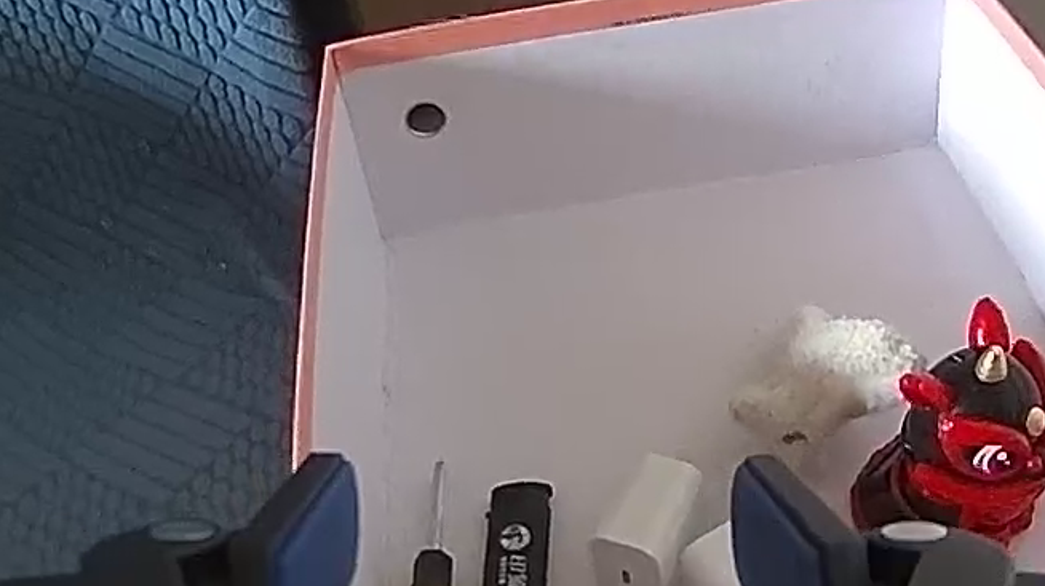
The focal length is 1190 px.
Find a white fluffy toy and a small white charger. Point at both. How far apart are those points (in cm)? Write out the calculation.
White fluffy toy: at (822, 360), depth: about 43.3 cm
Small white charger: at (643, 510), depth: about 40.9 cm
Difference across the image: about 8.5 cm
Depth difference = 43.3 - 40.9 = 2.4 cm
Distance = sqrt(difference across the image^2 + depth difference^2) = sqrt(8.5^2 + 2.4^2) = 8.8 cm
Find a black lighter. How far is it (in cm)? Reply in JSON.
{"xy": [515, 577], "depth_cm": 43.2}
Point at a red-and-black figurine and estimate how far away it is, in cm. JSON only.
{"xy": [965, 433], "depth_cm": 37.3}
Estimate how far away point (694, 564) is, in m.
0.406
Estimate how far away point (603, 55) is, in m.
0.564
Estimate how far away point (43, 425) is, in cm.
53.6
